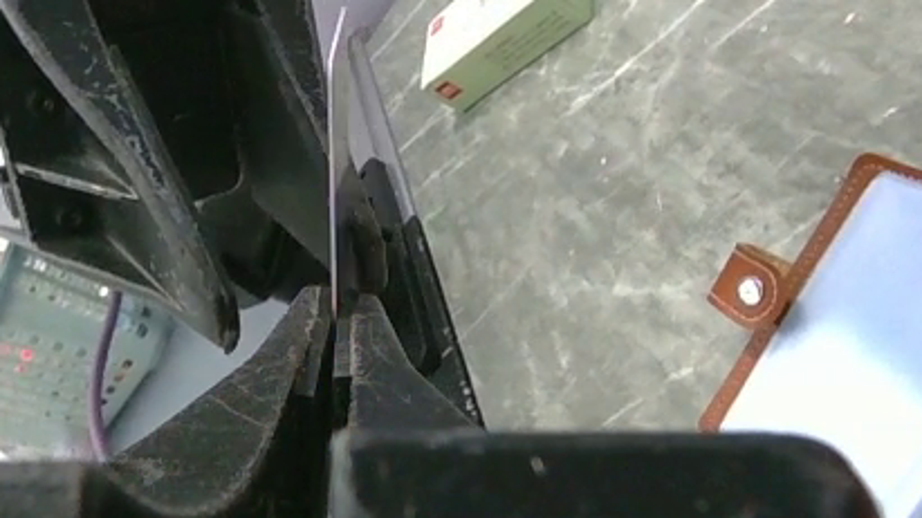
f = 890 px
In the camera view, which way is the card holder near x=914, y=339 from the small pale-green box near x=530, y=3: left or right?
Right

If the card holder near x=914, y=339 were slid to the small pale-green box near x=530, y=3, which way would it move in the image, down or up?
Up

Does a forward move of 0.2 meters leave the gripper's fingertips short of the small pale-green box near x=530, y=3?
Yes

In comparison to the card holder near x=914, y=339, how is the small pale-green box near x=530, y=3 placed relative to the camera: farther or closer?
Farther

